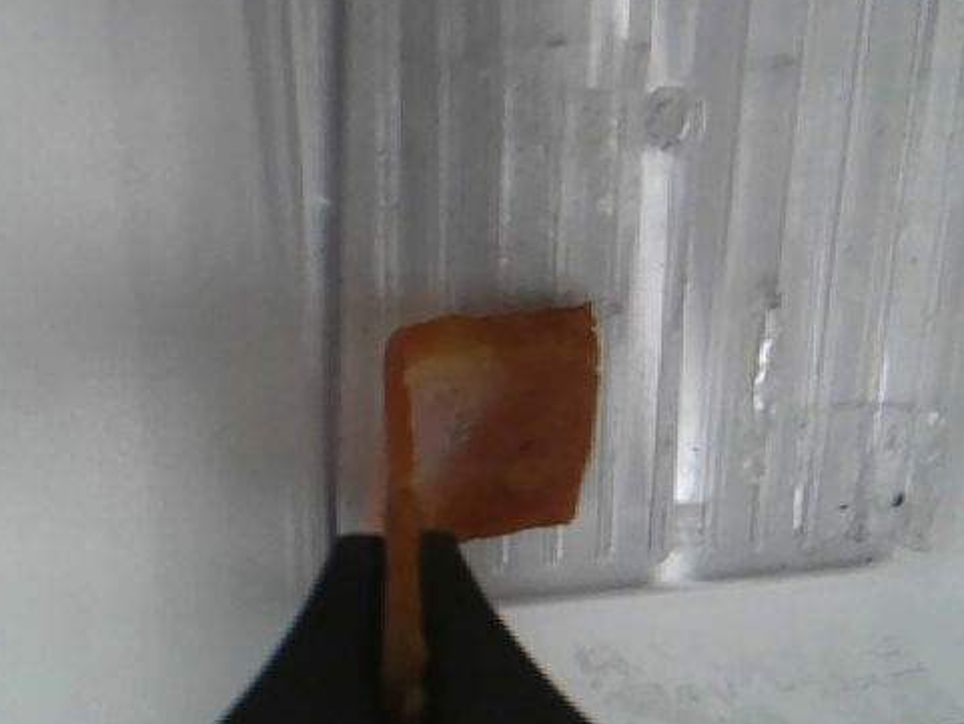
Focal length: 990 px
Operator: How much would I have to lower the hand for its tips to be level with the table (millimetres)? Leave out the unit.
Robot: 64
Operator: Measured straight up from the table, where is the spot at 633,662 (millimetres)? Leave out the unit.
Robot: 20
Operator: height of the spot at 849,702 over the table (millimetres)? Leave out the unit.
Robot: 37
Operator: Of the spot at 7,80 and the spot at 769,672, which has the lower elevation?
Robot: spot at 7,80
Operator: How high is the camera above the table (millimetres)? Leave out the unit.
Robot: 171
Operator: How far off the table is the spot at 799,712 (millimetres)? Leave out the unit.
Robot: 38
